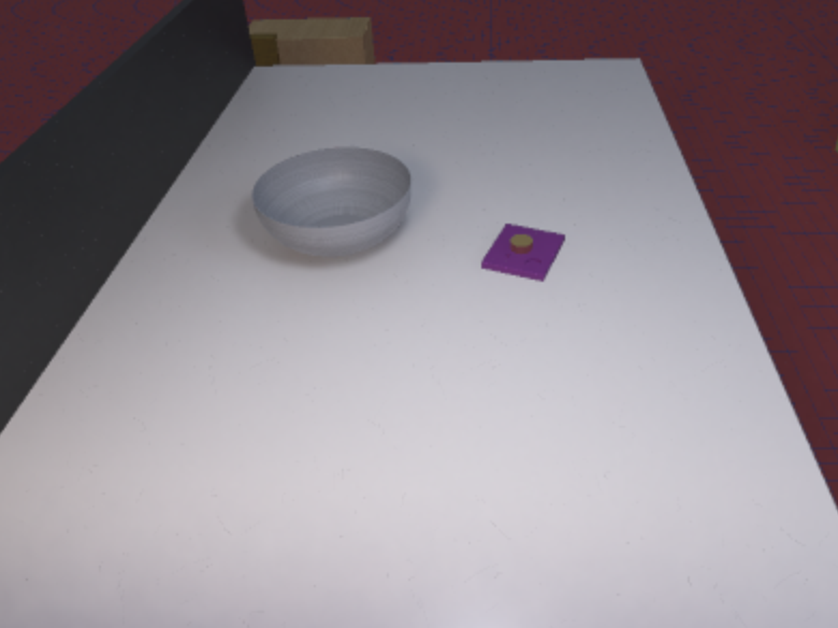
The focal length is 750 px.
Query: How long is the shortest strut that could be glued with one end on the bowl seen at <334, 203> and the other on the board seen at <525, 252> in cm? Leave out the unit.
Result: 12.2
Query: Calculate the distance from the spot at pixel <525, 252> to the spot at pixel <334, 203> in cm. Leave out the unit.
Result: 30.9
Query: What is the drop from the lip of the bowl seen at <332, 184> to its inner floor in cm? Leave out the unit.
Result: 8.3
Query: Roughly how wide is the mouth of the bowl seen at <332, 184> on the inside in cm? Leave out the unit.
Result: 21.7
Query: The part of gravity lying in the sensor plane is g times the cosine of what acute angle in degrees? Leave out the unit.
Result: 40
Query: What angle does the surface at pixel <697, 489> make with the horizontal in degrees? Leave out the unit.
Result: 0
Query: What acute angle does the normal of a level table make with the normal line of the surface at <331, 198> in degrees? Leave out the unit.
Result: 38
